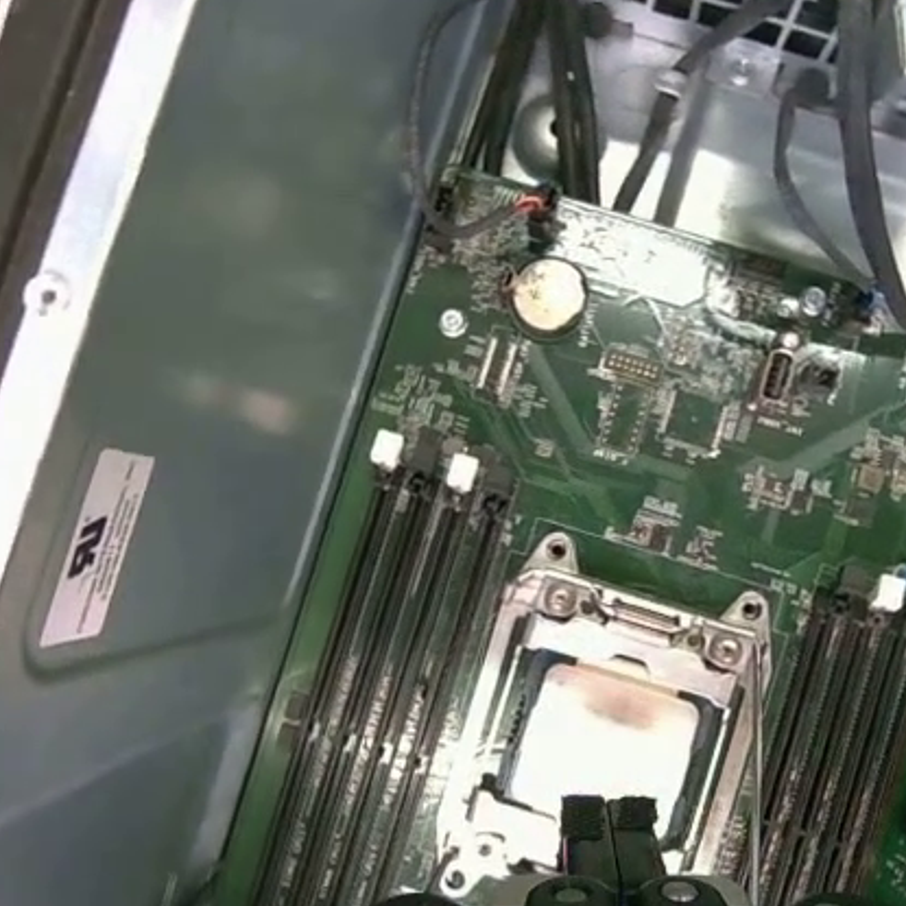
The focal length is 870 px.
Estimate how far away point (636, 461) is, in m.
0.240
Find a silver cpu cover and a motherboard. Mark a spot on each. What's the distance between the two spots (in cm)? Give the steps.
Silver cpu cover: at (614, 693), depth ≈ 23.0 cm
Motherboard: at (789, 568), depth ≈ 23.9 cm
Offset across the image ≈ 5.8 cm
Depth offset = 23.9 - 23.0 = 0.9 cm
Distance = √(offset across the image² + depth offset²) = √(5.8² + 0.9²) = 5.9 cm
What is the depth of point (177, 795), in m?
0.201
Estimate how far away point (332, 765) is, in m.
0.233
